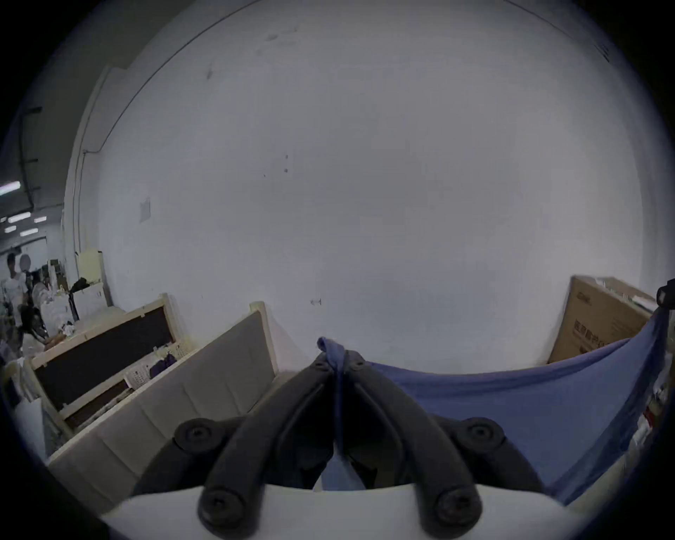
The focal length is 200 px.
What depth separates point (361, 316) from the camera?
2.576 feet

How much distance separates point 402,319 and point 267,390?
68.9 cm

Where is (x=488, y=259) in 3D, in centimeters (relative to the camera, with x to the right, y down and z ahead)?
(56.8, -4.4, 61.5)

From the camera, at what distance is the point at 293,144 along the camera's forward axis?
0.681 metres

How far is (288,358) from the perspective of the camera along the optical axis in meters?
0.925

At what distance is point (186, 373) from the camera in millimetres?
427

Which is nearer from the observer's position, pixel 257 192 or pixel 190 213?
pixel 257 192

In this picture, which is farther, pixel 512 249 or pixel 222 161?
pixel 222 161

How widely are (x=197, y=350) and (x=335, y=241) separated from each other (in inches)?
24.26

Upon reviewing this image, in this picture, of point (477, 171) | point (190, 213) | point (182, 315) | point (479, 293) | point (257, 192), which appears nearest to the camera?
point (477, 171)

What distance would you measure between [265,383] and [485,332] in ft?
3.292

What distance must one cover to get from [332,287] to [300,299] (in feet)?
0.507

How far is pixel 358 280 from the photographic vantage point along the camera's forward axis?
2.476ft

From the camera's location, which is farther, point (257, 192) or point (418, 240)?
point (257, 192)

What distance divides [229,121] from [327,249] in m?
0.823

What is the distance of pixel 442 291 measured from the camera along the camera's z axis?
0.687 metres

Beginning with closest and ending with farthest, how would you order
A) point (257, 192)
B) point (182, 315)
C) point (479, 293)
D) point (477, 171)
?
point (477, 171), point (479, 293), point (257, 192), point (182, 315)

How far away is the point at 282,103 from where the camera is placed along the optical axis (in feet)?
2.098

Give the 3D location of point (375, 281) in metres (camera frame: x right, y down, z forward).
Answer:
(0.143, 0.041, 0.739)

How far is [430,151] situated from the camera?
0.577 metres

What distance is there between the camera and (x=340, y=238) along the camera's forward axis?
73.4 cm

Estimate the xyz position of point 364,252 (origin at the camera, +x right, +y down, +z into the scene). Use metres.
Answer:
(0.097, -0.066, 0.724)

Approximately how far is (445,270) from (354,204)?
41.0cm
